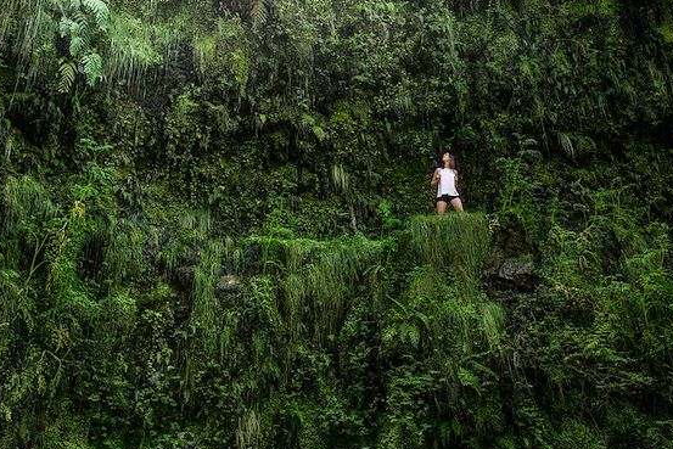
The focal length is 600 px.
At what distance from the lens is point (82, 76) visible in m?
7.27

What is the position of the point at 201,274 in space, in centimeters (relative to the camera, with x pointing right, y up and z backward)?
(-147, -54, -657)

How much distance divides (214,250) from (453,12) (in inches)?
214

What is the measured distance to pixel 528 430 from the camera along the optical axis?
5.94 metres

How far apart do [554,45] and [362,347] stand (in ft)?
19.3

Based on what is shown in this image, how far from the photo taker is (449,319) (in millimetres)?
6317

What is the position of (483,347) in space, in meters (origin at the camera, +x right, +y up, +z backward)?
(1.55, -1.29, -6.25)

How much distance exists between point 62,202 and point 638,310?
649 centimetres

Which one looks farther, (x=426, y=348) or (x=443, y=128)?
(x=443, y=128)

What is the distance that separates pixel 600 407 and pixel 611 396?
18cm

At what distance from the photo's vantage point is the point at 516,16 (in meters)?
9.44

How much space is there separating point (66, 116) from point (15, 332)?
2722 millimetres

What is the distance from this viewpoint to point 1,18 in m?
7.01

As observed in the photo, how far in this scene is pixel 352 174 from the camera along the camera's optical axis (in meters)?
8.23

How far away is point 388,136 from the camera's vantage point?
851cm

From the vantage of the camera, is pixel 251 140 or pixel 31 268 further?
pixel 251 140

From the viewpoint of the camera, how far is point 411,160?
857cm

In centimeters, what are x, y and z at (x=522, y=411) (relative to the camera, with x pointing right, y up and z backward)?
(189, -190, -602)

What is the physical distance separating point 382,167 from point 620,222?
10.8ft

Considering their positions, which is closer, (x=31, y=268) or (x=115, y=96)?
(x=31, y=268)

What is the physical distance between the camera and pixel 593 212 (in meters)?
8.10
